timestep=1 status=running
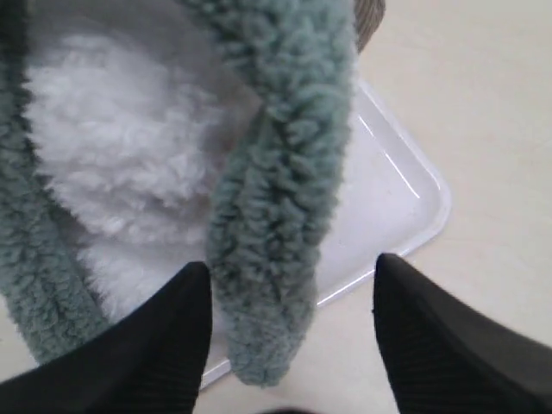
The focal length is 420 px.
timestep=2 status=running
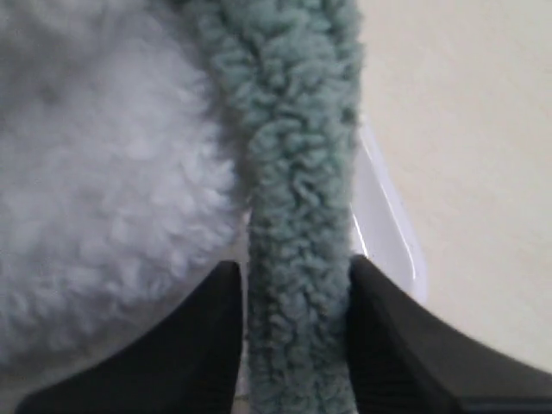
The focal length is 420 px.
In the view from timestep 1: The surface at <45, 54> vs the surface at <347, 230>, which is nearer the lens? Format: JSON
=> {"estimate": "surface at <45, 54>"}
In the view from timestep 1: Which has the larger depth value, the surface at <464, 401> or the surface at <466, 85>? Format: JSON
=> {"estimate": "surface at <466, 85>"}
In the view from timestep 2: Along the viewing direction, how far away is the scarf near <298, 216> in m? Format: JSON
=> {"estimate_m": 0.100}
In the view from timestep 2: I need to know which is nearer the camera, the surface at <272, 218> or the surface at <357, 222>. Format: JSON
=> {"estimate": "surface at <272, 218>"}
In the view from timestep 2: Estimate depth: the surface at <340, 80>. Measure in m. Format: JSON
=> {"estimate_m": 0.101}
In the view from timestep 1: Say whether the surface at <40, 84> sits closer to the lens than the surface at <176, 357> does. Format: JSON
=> {"estimate": false}
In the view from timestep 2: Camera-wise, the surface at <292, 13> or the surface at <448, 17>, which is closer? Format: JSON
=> {"estimate": "surface at <292, 13>"}
